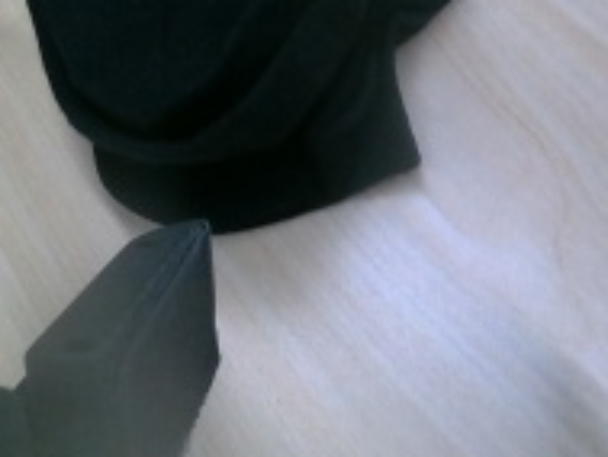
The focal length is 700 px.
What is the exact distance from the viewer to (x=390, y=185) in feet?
0.516

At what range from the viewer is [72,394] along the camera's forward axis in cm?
7.1

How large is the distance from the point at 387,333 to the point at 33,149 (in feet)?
0.325

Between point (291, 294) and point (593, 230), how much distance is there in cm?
6.6

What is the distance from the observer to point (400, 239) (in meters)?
0.151

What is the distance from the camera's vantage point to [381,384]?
0.454 ft

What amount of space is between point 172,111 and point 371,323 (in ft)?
0.189

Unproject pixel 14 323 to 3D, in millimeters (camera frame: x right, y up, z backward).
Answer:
(-62, -21, -158)

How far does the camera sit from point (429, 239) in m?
0.150

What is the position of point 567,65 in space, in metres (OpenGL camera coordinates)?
(0.064, 0.039, -0.164)

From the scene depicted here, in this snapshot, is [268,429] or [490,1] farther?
[490,1]

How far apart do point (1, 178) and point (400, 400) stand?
0.359 feet

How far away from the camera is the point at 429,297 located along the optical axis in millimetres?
144

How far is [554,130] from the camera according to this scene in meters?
0.157

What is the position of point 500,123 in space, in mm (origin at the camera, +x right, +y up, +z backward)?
(46, 24, -160)

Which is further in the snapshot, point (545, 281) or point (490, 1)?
point (490, 1)

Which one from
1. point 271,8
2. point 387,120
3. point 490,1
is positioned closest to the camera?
point 271,8

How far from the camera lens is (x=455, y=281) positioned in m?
0.145

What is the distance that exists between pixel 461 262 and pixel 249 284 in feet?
0.150

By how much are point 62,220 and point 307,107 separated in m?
0.067

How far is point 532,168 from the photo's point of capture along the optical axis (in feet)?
0.503

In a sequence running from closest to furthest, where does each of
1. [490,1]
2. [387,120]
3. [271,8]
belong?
[271,8], [387,120], [490,1]
